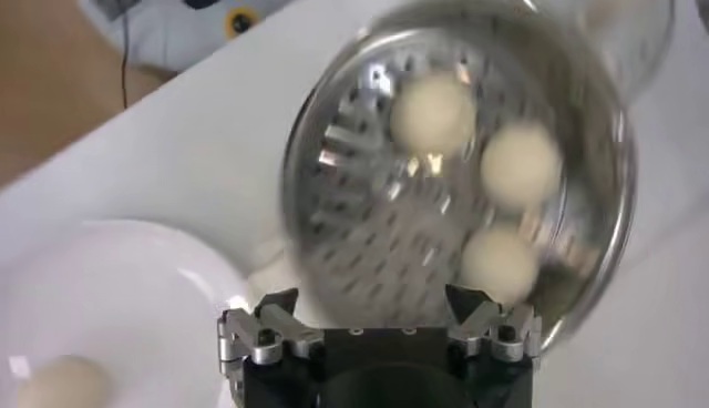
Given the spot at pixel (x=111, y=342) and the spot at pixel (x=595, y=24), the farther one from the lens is the spot at pixel (x=595, y=24).
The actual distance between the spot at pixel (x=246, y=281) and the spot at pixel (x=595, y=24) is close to 58.2 centimetres.
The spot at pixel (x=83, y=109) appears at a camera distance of 104.0 centimetres.
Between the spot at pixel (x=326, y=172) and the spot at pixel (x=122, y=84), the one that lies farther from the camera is the spot at pixel (x=122, y=84).
